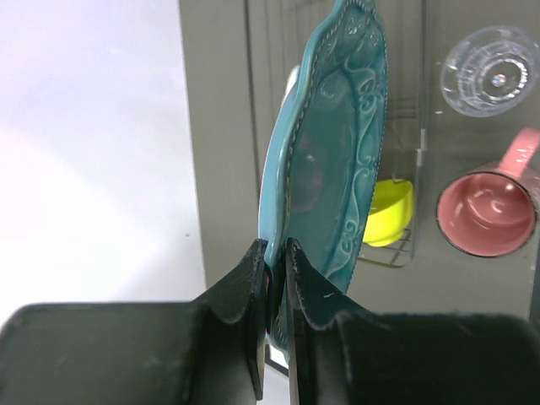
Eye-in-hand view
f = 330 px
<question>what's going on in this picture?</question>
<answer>a dark gripper is holding a teal plate with a raised decorative rim, with a yellow bowl, a pink mug and a clear glass item behind it.</answer>
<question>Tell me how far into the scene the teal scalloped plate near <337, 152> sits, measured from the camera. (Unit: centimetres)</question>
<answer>18.7 cm</answer>
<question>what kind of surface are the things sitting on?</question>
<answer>they're on a plain grey surface, with a wire rack on part of it.</answer>
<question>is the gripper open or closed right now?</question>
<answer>closed on a plate</answer>
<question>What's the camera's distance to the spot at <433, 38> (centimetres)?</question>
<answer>42.3 cm</answer>
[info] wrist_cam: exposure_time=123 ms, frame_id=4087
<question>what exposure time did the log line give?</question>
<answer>the log line gives an exposure time of 123 ms.</answer>
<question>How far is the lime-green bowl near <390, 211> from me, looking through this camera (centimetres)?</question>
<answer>40.0 cm</answer>
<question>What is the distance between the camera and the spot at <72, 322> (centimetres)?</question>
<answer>3.4 cm</answer>
